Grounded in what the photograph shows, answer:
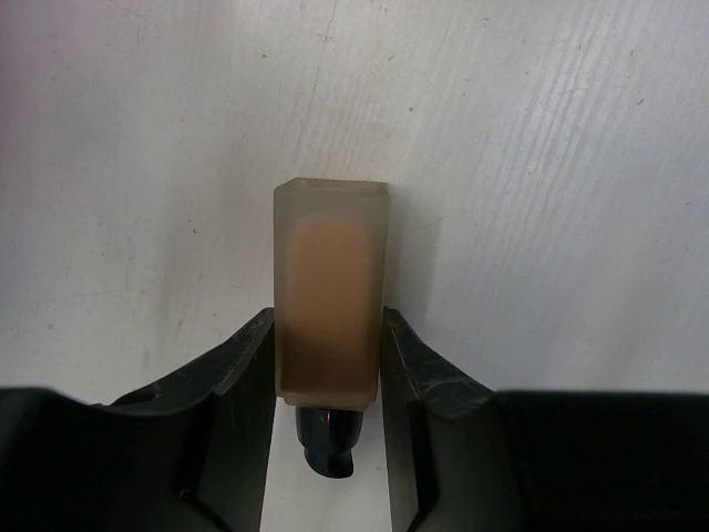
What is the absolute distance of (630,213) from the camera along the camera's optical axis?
0.135m

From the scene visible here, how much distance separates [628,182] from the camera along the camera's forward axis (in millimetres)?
132

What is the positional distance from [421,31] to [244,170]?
0.236 ft

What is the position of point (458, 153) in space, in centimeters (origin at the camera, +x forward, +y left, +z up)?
(13.8, -3.6, 3.7)

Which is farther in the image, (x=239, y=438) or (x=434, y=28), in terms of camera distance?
(x=434, y=28)

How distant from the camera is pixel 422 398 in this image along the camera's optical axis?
0.074 meters

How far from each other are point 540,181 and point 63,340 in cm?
19.6

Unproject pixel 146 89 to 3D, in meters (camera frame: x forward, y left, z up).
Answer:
(0.148, 0.068, 0.062)

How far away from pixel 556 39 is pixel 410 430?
0.120 metres

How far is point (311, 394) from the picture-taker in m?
0.131

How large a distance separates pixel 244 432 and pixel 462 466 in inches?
2.06

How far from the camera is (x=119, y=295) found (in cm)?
17.3

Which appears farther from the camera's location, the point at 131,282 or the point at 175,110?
the point at 131,282

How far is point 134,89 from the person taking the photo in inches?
5.85

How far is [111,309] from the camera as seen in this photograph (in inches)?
6.90

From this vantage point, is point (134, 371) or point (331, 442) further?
point (134, 371)

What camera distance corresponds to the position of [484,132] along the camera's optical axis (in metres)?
0.135

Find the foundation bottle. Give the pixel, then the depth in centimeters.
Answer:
[332, 288], 12.3 centimeters
